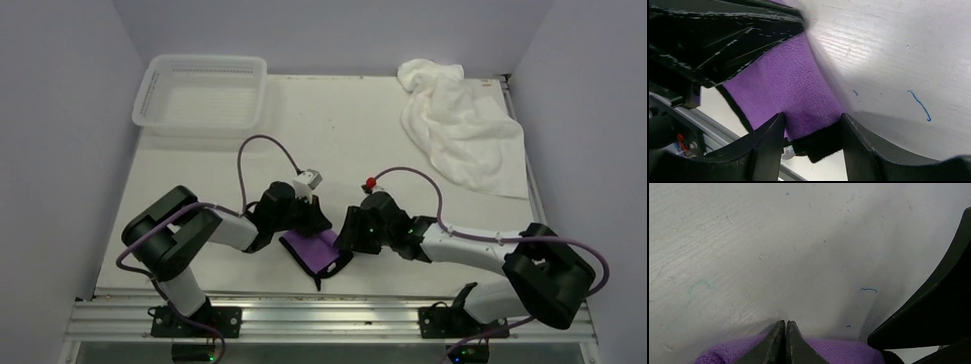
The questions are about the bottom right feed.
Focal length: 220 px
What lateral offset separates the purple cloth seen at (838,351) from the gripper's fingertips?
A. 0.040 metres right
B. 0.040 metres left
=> A
